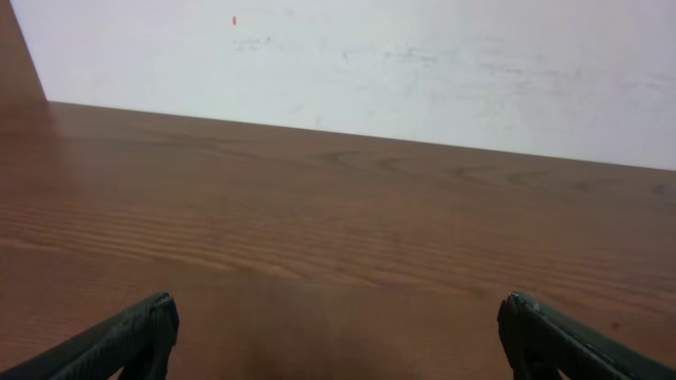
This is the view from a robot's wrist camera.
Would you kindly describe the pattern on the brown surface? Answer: It has a wood-grain pattern of fine, wavy streaks running across it.
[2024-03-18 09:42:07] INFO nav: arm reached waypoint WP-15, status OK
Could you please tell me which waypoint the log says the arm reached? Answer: WP-15
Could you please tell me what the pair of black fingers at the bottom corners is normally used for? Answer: Gripping and picking up objects
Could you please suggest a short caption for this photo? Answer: Robot gripper over an empty wooden tabletop
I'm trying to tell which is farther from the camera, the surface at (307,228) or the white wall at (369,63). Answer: The white wall at (369,63).
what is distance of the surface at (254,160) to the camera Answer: 0.499 m.
